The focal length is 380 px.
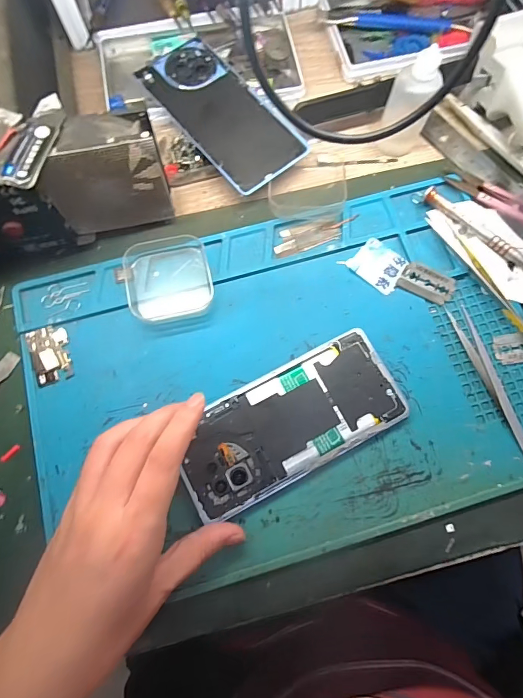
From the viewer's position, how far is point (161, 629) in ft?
0.789

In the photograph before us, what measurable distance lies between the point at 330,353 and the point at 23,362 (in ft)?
0.753

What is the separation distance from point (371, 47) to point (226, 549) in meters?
0.460

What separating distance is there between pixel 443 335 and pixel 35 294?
31.9cm

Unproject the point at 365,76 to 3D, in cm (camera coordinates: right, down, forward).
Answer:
(9.6, -25.3, 35.6)

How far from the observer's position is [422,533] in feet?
0.876

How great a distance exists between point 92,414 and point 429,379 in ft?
0.819

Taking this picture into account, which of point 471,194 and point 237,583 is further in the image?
point 471,194

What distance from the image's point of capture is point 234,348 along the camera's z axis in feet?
0.965

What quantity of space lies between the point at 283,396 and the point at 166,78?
29.6 centimetres

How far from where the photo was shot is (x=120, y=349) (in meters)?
0.291

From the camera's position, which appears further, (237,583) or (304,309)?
(304,309)

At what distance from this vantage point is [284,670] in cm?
38.4

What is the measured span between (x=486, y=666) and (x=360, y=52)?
62.2cm

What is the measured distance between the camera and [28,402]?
0.924 ft

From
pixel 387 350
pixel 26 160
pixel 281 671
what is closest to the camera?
pixel 26 160

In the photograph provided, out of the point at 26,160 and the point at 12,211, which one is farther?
the point at 12,211

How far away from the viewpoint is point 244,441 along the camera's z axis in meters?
0.268

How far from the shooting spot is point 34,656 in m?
0.185

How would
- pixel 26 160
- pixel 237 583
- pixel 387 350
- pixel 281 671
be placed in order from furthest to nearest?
pixel 281 671, pixel 387 350, pixel 237 583, pixel 26 160

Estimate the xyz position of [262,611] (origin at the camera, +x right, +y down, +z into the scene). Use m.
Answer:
(0.001, 0.173, 0.254)

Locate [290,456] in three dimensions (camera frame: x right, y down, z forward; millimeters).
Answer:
(20, 74, 265)

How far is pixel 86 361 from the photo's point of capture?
0.950ft
